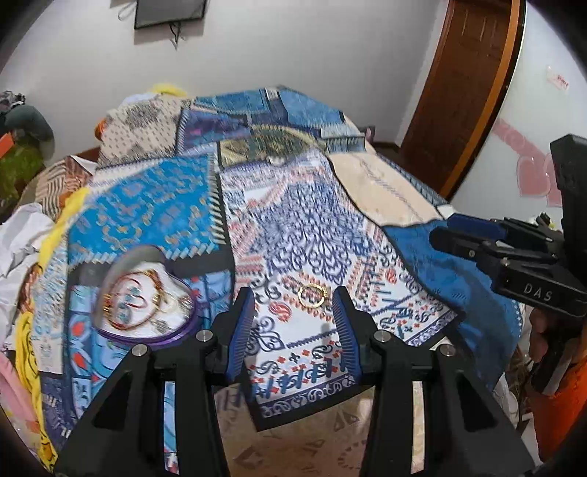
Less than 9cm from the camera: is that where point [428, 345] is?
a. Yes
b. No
b.
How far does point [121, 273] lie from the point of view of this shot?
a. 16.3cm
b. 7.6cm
a.
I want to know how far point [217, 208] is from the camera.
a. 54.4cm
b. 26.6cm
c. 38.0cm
b.
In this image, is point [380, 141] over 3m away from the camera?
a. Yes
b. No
b.
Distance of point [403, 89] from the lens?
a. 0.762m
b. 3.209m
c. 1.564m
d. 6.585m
c.
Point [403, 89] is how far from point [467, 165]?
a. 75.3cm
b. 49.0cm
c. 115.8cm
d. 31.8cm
c.
